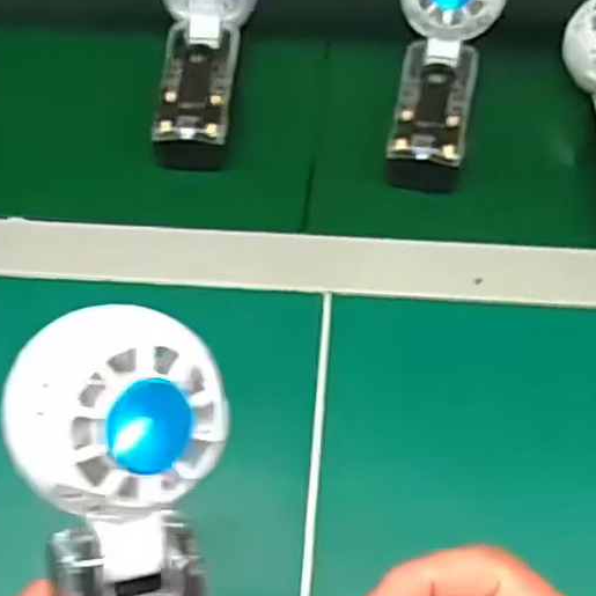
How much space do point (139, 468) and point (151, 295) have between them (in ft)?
0.807

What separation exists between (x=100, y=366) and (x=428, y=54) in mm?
388

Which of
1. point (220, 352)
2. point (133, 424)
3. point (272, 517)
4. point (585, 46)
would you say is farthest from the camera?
point (585, 46)

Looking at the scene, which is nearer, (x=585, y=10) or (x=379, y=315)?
(x=379, y=315)

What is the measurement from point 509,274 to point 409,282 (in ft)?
0.182

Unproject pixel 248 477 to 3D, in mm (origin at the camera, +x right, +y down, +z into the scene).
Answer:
(-25, 88, 400)

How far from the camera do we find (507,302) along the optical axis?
1.490 feet

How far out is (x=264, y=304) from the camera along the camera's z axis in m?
0.453

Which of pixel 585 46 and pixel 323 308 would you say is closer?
pixel 323 308

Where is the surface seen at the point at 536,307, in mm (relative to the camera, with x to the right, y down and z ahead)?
(130, 5, 450)

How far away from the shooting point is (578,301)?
17.56 inches

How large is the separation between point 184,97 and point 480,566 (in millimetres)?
376

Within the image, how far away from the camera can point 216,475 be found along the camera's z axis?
399mm

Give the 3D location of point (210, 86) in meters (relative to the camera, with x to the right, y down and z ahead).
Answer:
(-0.055, -0.133, 0.530)

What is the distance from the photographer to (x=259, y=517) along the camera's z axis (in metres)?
0.389

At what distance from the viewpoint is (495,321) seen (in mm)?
451

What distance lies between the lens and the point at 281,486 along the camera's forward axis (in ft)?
1.306

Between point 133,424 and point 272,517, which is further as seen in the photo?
point 272,517

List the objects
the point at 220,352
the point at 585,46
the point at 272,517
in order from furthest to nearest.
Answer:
the point at 585,46
the point at 220,352
the point at 272,517

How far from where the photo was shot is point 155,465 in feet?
0.757

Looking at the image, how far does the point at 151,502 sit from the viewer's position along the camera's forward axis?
0.231m

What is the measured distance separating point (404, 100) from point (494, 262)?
0.410ft
